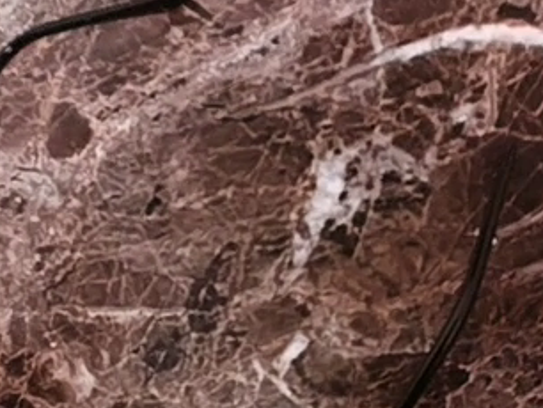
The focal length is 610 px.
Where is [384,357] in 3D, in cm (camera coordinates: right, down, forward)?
(2.5, 3.4, 13.2)

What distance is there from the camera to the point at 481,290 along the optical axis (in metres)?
0.127

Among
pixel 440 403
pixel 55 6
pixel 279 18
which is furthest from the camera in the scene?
pixel 55 6

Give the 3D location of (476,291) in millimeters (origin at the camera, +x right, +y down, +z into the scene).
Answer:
(45, 19, 127)

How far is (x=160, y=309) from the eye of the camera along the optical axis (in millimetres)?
151

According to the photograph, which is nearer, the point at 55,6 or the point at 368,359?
the point at 368,359

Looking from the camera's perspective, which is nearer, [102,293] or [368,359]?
[368,359]

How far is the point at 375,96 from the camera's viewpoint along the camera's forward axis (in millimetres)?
139

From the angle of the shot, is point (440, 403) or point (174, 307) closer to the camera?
point (440, 403)

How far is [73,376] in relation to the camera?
15.9cm

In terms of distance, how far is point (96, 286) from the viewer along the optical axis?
158 mm

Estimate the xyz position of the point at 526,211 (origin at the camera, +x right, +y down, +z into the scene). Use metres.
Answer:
(0.055, 0.001, 0.125)

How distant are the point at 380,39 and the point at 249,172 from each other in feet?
0.146

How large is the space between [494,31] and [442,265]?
0.056 metres

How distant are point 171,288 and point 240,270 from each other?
0.063ft

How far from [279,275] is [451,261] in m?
0.040

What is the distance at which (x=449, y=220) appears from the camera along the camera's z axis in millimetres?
130

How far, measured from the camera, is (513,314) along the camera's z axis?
12.4 centimetres

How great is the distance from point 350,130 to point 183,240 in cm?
4.9

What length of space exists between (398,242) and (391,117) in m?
0.029

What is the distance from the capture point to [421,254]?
0.432ft

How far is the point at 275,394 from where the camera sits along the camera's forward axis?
0.139m

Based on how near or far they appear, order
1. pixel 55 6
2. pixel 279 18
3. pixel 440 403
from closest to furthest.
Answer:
pixel 440 403 → pixel 279 18 → pixel 55 6
